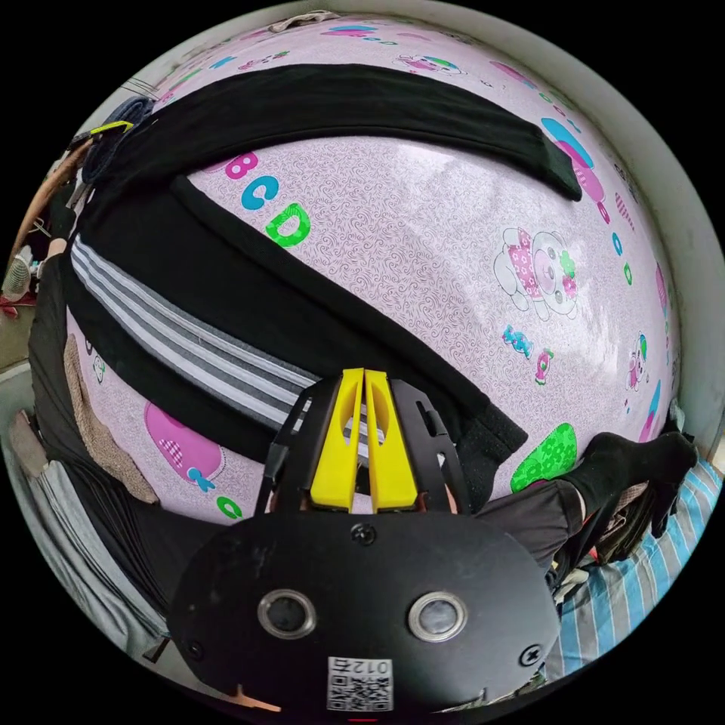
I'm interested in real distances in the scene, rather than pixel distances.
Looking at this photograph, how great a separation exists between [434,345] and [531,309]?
130 millimetres

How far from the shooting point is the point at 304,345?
19.3 cm

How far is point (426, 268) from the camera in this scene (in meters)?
0.18

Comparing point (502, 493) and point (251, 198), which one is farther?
point (502, 493)

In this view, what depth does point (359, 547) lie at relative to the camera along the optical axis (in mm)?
41

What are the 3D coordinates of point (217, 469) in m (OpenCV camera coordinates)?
(-0.196, 0.133, 0.229)

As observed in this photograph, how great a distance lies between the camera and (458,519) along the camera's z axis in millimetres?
46

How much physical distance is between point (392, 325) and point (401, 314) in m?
0.01

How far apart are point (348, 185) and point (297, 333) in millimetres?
163

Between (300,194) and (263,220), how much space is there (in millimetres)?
47

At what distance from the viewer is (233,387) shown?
19.8 centimetres

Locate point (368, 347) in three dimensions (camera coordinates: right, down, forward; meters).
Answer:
(0.005, -0.022, 0.194)

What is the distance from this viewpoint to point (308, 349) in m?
0.19

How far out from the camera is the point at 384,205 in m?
0.17

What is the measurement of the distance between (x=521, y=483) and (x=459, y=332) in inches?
9.98

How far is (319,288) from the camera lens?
18.2cm

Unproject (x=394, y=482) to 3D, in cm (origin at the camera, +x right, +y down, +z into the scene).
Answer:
(1.0, 3.6, 6.3)

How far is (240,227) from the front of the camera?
0.17 meters

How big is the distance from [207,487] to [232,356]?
219mm
